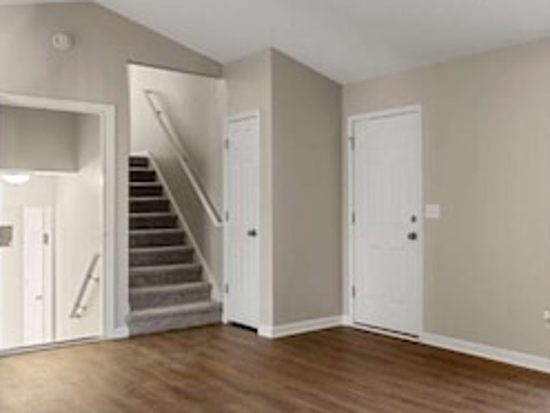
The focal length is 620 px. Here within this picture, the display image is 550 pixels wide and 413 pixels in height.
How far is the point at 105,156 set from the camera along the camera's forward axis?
6.09 metres

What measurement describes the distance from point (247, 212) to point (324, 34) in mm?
1982

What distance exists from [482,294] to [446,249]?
52 centimetres

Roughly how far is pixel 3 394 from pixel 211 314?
2.39 metres

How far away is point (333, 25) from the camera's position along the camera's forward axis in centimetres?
510

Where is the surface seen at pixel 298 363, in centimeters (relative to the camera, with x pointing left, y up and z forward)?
(-23, -123, 498)

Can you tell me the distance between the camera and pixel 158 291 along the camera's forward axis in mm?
6746

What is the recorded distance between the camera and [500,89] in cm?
464

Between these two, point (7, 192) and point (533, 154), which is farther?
point (7, 192)

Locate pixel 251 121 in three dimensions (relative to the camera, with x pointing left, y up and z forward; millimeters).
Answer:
(166, 841, 6257)

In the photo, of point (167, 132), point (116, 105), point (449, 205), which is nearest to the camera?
point (449, 205)

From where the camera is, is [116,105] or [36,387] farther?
[116,105]

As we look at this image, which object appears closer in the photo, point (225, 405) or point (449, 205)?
point (225, 405)

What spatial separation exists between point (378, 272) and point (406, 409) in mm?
2307

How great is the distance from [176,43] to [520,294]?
13.5 ft

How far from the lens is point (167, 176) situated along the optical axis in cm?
814

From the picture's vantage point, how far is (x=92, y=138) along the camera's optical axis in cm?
749

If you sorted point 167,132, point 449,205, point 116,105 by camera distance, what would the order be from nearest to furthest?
point 449,205
point 116,105
point 167,132

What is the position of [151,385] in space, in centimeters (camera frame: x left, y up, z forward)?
(79, -123, 461)

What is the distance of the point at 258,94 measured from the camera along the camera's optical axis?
6.13 metres

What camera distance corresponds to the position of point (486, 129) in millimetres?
4769

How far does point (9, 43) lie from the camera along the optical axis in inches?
225

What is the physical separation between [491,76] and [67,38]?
12.0 feet
